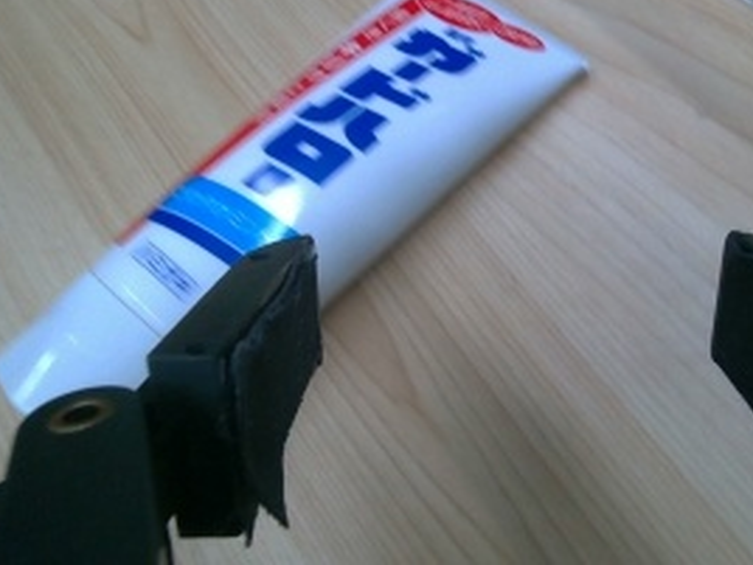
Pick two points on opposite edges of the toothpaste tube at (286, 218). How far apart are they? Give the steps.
Actual size ≈ 4.7 cm
Edges: (222, 147), (344, 283)
Size in the image = √((344 - 222)² + (283 - 147)²) = 183 px
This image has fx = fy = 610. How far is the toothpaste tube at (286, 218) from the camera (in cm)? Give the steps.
Distance = focal length × actual size / size in the image = 610 × 4.7 / 183 = 15.7 cm
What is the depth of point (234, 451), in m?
0.07
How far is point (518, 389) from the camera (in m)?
0.15
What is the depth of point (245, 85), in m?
0.18
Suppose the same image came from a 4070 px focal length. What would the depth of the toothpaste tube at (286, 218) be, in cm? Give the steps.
Distance = focal length × actual size / size in the image = 4070 × 4.7 / 183 = 104.5 cm
